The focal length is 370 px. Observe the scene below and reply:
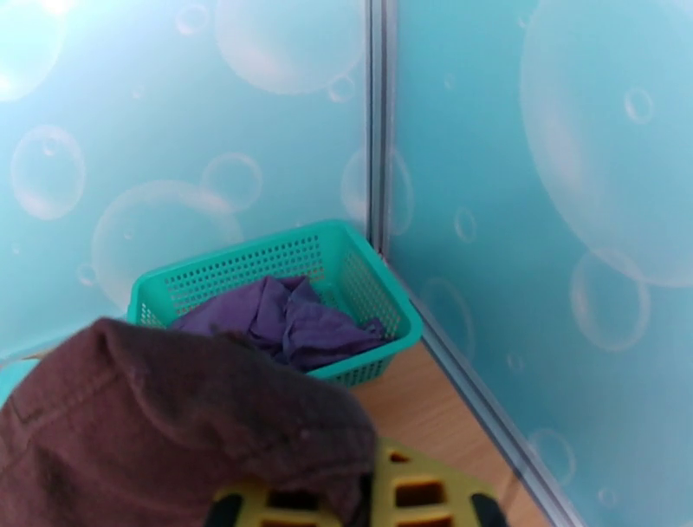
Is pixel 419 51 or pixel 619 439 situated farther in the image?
pixel 419 51

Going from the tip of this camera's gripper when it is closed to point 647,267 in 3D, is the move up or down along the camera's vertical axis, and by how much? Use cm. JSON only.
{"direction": "up", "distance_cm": 5.4}

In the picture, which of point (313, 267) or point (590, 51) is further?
point (313, 267)

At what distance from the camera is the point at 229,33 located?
0.390 m

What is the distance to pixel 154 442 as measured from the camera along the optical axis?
7.0 centimetres

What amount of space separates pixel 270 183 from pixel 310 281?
0.170 m

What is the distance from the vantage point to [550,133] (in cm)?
29.6

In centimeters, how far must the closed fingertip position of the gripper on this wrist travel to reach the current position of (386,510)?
3.3

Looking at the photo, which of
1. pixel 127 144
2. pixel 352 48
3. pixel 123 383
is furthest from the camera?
pixel 352 48

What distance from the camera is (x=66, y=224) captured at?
429 mm

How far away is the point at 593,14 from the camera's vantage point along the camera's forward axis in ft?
0.618

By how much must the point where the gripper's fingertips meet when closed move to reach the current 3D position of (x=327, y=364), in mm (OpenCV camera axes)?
(-35, 51, 304)

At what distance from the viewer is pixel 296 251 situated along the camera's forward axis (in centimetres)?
55.5

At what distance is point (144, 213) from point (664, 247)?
653 mm

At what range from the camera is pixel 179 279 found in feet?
1.629

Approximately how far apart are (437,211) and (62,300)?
669 mm

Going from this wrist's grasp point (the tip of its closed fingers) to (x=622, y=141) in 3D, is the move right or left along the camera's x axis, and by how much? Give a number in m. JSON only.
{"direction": "right", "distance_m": 0.219}

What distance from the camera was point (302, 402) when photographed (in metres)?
0.070

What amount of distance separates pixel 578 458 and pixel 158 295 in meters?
0.621

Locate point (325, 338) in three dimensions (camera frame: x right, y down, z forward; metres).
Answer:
(-0.036, 0.073, 0.407)

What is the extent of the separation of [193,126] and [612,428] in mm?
658

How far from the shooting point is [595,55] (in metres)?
0.210

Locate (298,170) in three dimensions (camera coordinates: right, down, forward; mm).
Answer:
(-95, -166, 570)

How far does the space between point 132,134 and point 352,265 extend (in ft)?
1.263

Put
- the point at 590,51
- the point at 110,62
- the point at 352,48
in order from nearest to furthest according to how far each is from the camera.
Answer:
the point at 590,51 < the point at 110,62 < the point at 352,48

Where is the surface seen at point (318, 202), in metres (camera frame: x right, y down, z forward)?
(-0.067, -0.122, 0.622)

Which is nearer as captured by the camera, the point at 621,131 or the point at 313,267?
the point at 621,131
